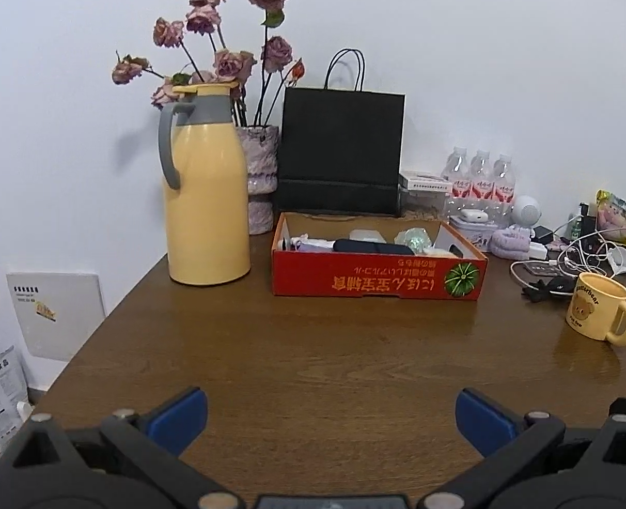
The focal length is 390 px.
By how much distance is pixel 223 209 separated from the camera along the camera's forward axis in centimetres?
56.6

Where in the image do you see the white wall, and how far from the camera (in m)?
[487,31], 0.757 m

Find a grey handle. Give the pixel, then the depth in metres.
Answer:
(167, 149), 0.491 metres

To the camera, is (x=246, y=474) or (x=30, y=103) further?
(x=30, y=103)

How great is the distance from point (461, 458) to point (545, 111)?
90.2cm

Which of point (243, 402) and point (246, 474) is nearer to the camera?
point (246, 474)

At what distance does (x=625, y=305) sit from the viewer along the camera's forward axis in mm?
416

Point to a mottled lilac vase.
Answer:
[261, 170]

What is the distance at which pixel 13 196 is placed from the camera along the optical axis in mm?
930

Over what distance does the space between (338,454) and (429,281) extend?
33.4 cm

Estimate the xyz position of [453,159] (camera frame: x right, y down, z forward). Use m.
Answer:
(0.335, -0.237, 0.869)

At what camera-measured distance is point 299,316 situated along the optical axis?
50.9 centimetres

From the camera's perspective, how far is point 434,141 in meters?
0.865

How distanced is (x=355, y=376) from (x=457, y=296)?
0.848ft

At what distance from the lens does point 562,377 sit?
378mm

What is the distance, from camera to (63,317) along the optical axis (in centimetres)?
105.3

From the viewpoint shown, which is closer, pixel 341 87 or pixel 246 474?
pixel 246 474

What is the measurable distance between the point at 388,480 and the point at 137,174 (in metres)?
0.917

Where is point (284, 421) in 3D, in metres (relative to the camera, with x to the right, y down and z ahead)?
(-0.027, 0.151, 0.325)

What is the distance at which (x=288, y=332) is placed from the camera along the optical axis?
470mm
